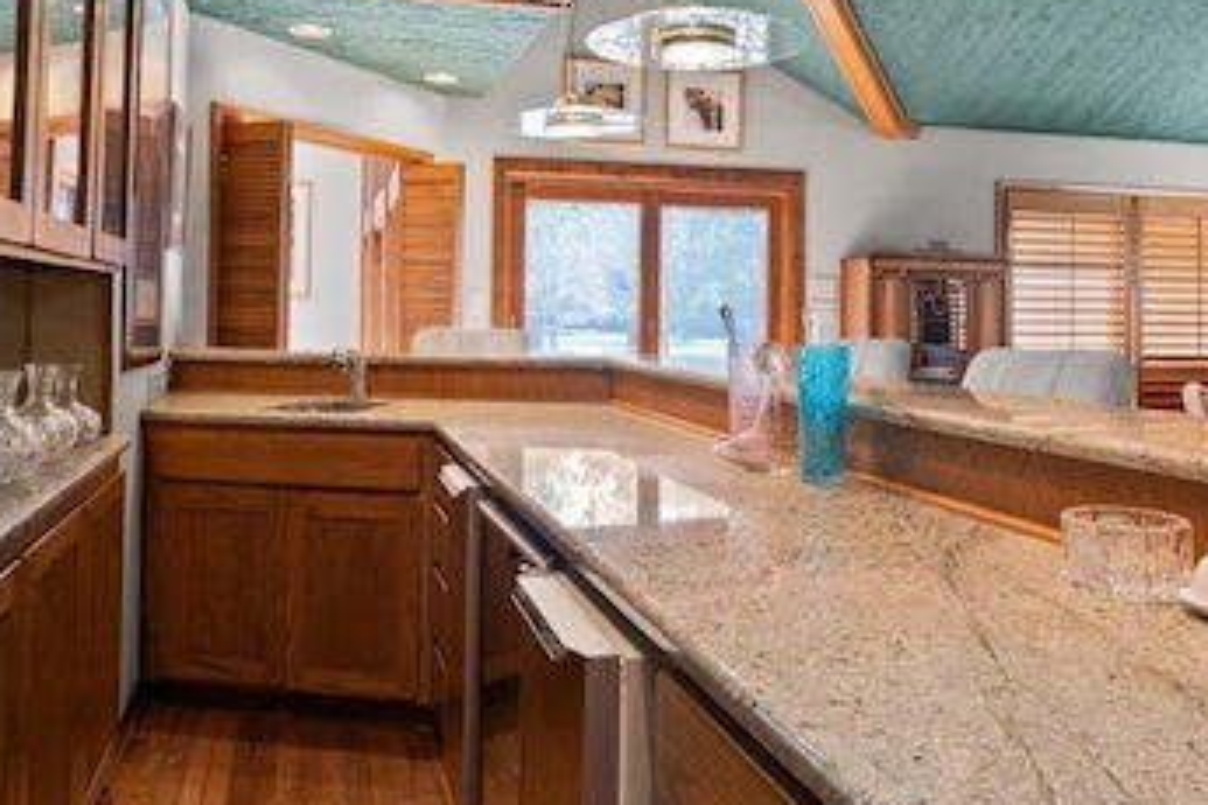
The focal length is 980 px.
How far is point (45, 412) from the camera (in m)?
2.017
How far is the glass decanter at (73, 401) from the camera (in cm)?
221.7
